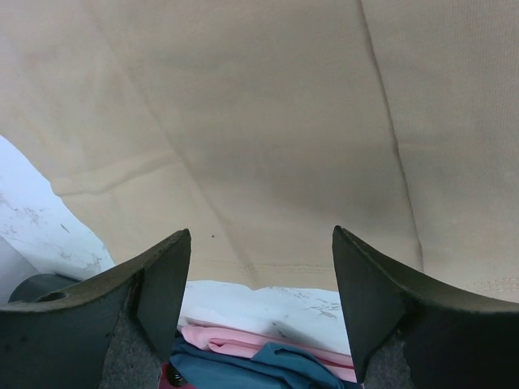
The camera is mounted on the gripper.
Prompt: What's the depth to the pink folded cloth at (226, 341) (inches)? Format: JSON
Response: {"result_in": 12.5}

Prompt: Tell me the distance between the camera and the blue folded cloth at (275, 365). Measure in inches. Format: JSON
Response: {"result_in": 11.0}

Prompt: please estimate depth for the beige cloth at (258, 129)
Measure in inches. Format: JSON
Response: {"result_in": 5.9}

